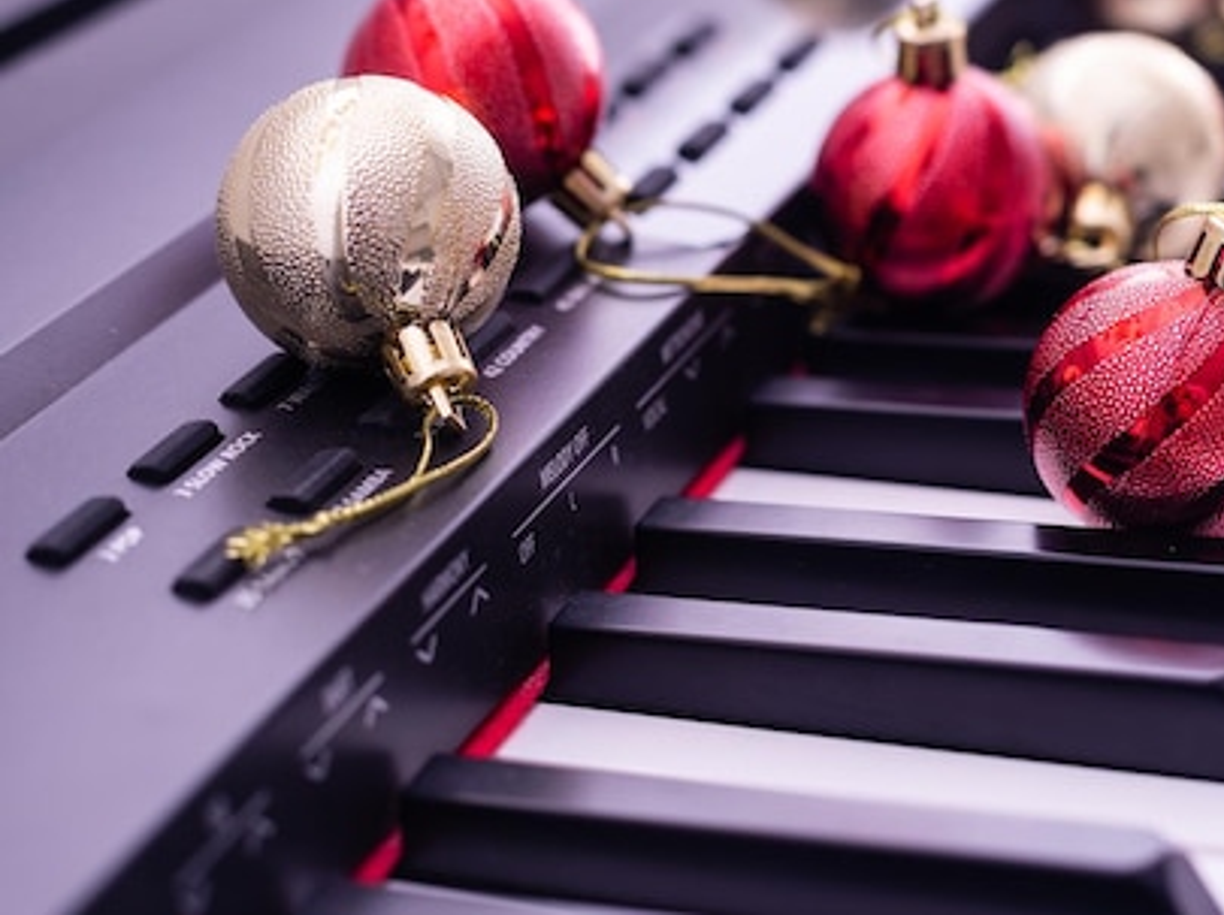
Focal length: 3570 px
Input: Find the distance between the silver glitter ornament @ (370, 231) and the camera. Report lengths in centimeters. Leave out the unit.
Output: 43.8
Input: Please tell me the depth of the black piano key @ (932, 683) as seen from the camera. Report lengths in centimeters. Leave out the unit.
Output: 43.7
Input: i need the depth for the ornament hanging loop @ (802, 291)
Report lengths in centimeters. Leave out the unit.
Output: 51.1
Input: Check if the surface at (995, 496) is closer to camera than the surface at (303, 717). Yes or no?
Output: no
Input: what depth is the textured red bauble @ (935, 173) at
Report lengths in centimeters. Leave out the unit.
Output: 50.1
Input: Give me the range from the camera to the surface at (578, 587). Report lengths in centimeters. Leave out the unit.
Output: 45.9
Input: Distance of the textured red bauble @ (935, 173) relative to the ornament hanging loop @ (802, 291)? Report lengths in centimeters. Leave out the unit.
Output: 2.7
